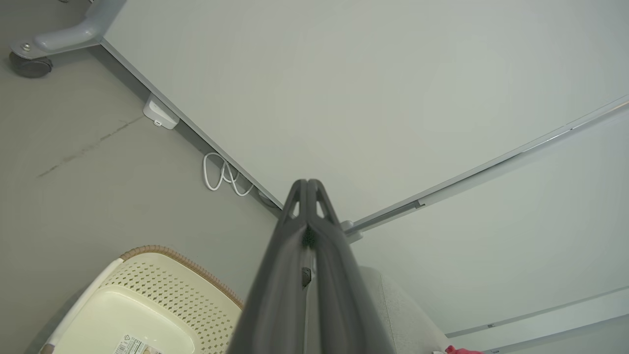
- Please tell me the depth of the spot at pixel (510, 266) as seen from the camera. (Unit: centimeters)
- Roughly 106.5 cm from the viewpoint.
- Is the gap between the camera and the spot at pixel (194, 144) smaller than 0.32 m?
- Nope
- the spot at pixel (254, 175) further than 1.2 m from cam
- Nope
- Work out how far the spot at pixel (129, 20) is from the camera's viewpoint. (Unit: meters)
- 0.556 m from the camera.
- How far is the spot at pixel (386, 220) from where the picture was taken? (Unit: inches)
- About 36.3 in.
